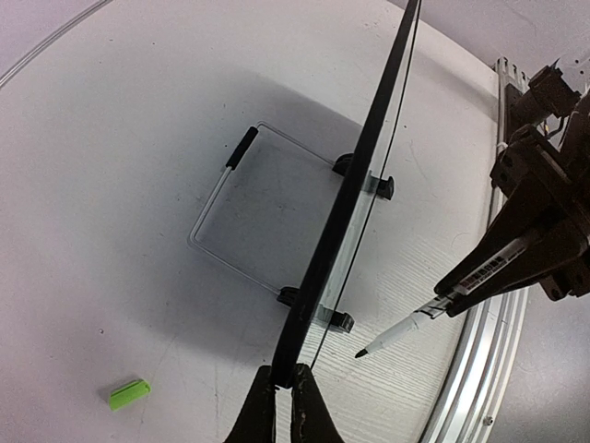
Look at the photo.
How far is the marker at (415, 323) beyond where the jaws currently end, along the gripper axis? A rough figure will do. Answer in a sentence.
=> The marker at (415, 323) lies ahead of the gripper tips, along the gripper axis, by 48 millimeters.
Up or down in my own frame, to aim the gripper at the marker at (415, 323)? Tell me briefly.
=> It's down.
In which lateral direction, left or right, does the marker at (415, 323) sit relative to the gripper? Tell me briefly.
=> Measured against the claw, the marker at (415, 323) lies right.
